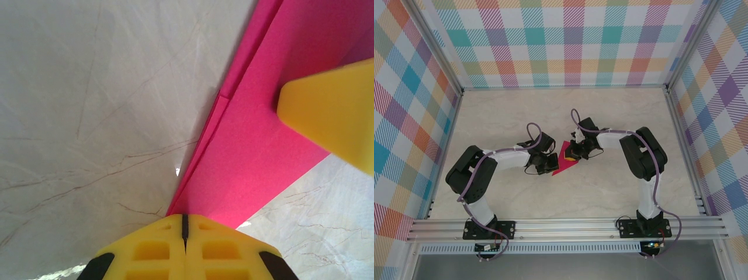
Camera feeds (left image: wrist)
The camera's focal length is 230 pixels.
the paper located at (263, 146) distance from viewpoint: 9.9 cm.
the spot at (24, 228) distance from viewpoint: 6.6 cm.
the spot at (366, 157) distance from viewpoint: 6.6 cm.
